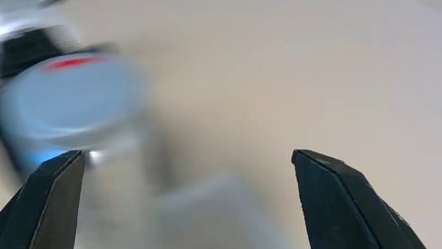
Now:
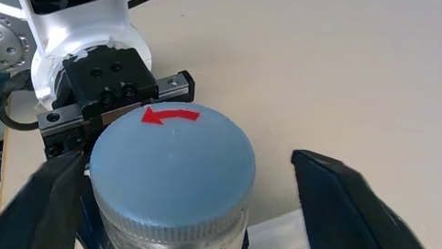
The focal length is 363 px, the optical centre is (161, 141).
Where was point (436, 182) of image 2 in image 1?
[350, 136]
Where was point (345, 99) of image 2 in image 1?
[272, 75]
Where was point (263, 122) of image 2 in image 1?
[200, 102]
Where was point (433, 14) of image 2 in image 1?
out of view
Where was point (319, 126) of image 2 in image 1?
[250, 100]
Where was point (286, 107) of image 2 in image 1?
[221, 87]
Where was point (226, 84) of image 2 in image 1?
[165, 72]
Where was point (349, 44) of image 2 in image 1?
[276, 28]
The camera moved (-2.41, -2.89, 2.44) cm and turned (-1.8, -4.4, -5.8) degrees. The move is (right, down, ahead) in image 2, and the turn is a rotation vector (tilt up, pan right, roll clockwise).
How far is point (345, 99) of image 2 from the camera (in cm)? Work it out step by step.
In image 1: (272, 75)
Lens distortion: small
With the camera's turn undone = (272, 75) rotated by (1.8, 4.4, 5.8) degrees = (311, 75)
Disparity in x = 311 - 345 = -34 px
Pixels from centre = 311 - 161 = 150 px
Depth = (focal length * move right - pixels from centre * move ahead) / disparity = (363 * (-2.41) - 150 * 2.44) / (-34) = (-874.83 - 366) / (-34) = -1240.83 / (-34) = 36.5 cm
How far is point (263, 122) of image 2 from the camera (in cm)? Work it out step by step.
In image 1: (200, 102)
Lens distortion: small
With the camera's turn undone = (200, 102) rotated by (1.8, 4.4, 5.8) degrees = (233, 96)
Disparity in x = 233 - 263 = -30 px
Pixels from centre = 233 - 161 = 72 px
Depth = (focal length * move right - pixels from centre * move ahead) / disparity = (363 * (-2.41) - 72 * 2.44) / (-30) = (-874.83 - 175.68) / (-30) = -1050.51 / (-30) = 35.0 cm
